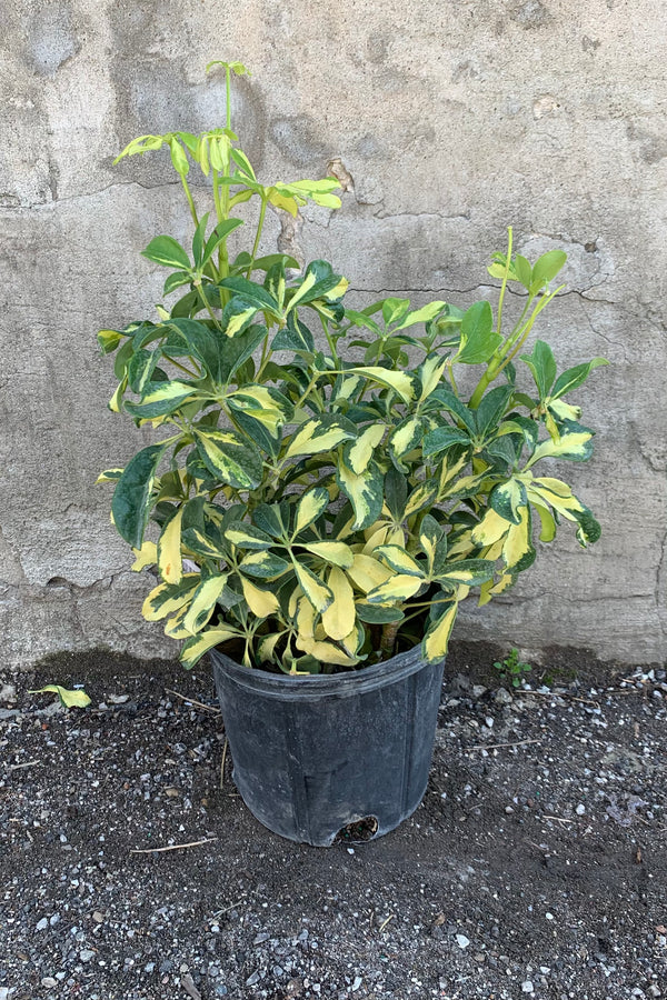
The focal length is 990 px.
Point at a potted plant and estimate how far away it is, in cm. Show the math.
Location: (327, 486)
Edge pixels: (238, 63), (377, 830)
Apparent size = √((377 − 238)² + (830 − 63)²) = 779 px
Real size ≈ 91.4 cm
Depth = focal length × real size ÷ apparent size = 990 × 91.4 ÷ 779 = 116.2 cm
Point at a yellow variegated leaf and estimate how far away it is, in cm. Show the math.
Location: (171, 550)
Edge pixels: (168, 582), (180, 507)
Apparent size = √((180 − 168)² + (582 − 507)²) = 76 px
Real size ≈ 8.7 cm
Depth = focal length × real size ÷ apparent size = 990 × 8.7 ÷ 76 = 113.3 cm
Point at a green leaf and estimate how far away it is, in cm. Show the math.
Location: (136, 495)
Edge pixels: (125, 539), (149, 445)
Apparent size = √((149 − 125)² + (539 − 445)²) = 97 px
Real size ≈ 10.0 cm
Depth = focal length × real size ÷ apparent size = 990 × 10.0 ÷ 97 = 102.1 cm
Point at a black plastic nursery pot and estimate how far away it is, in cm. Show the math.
Location: (330, 743)
Edge pixels: (230, 748), (432, 739)
Apparent size = √((432 − 230)² + (748 − 739)²) = 202 px
Real size ≈ 26.3 cm
Depth = focal length × real size ÷ apparent size = 990 × 26.3 ÷ 202 = 128.9 cm
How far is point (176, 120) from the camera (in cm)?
138.2
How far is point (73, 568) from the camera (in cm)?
165.1
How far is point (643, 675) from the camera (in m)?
1.676
